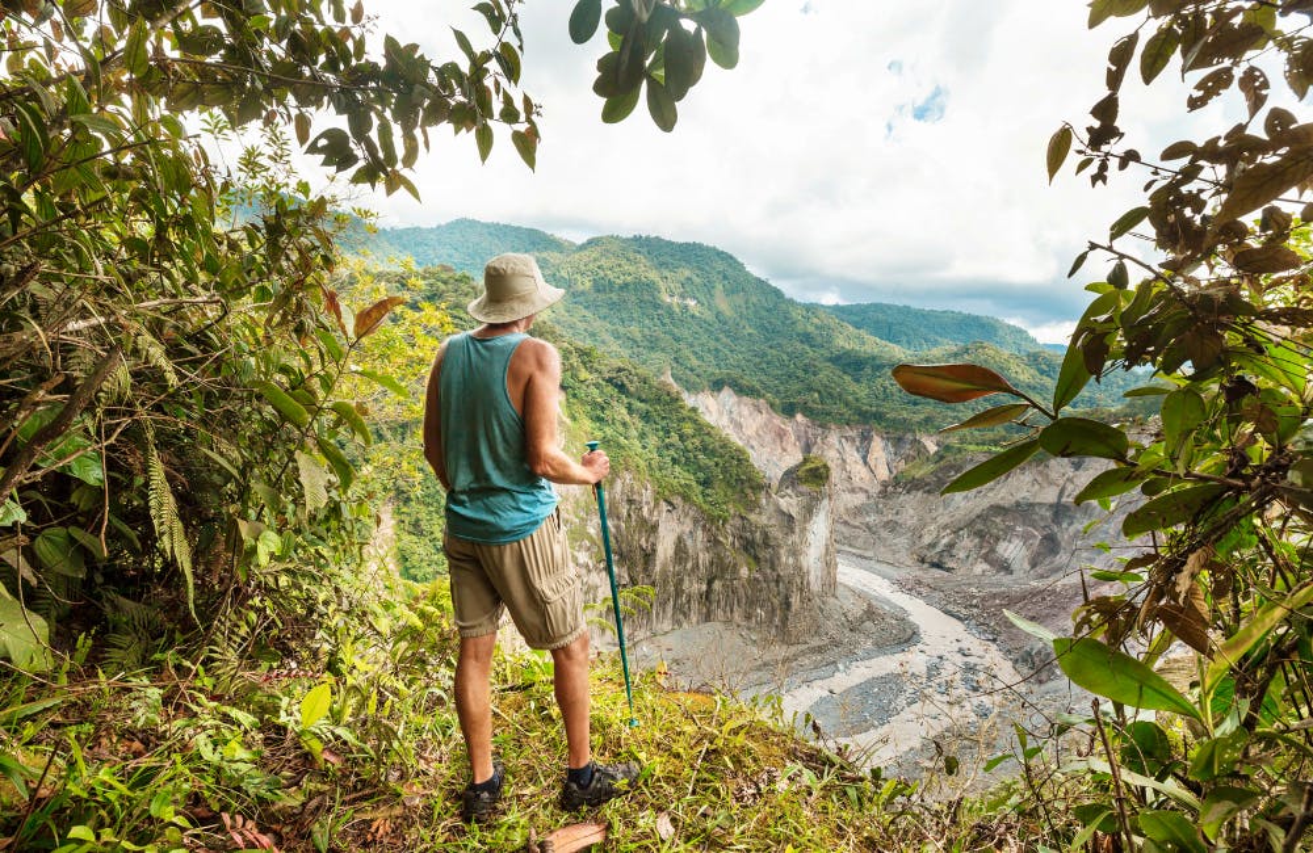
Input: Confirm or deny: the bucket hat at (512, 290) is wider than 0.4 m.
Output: No.
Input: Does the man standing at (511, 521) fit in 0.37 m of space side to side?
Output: No.
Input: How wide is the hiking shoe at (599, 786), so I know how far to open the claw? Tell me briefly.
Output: The physical width of the hiking shoe at (599, 786) comes out to 0.12 m.
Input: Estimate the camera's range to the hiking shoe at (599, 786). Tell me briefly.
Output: Measured from the camera, the hiking shoe at (599, 786) is 2.21 m away.
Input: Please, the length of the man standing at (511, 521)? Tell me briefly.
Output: End to end, the man standing at (511, 521) spans about 1.75 m.
